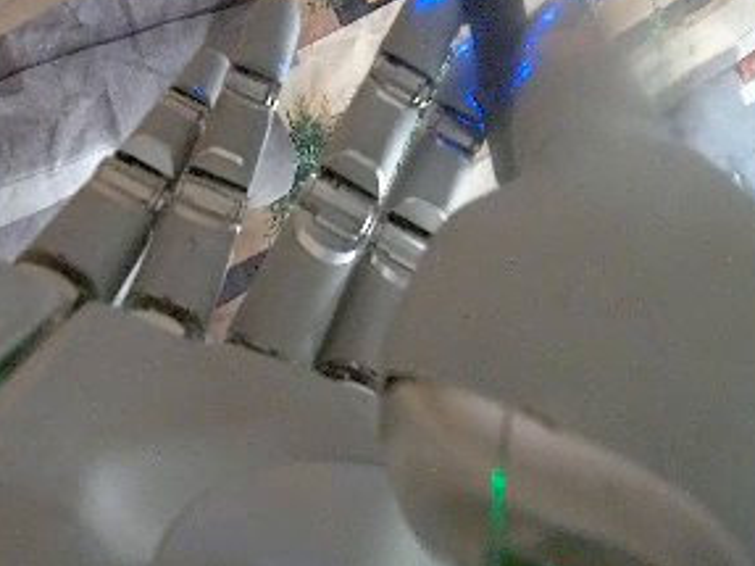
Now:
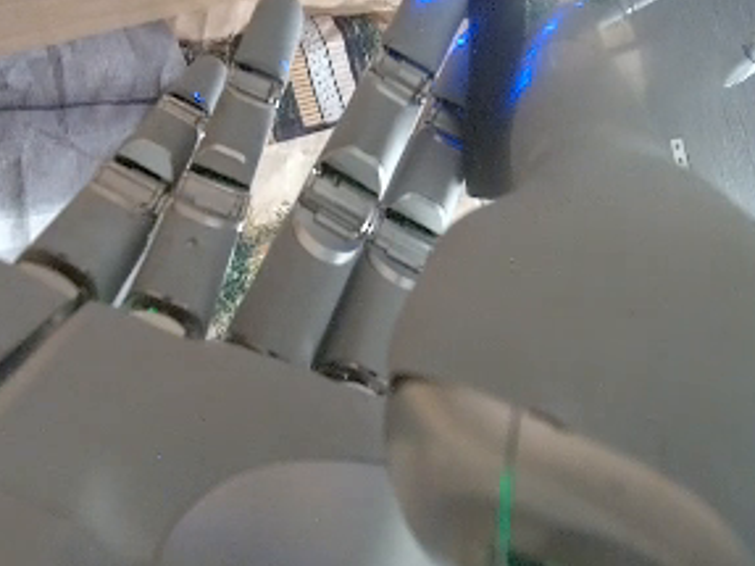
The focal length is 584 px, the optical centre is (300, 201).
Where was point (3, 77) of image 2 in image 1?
[76, 17]
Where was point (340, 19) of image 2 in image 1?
out of view
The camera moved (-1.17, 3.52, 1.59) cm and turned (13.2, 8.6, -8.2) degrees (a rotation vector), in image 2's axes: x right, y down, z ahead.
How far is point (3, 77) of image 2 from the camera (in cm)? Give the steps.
Same point in image 1: (76, 17)
Lens distortion: small, but non-square pixels can throw off triangulation
Depth ≈ 54.4 cm
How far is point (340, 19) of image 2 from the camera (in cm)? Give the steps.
Same point in image 1: out of view, so can't triangulate
Depth ≈ 72.2 cm
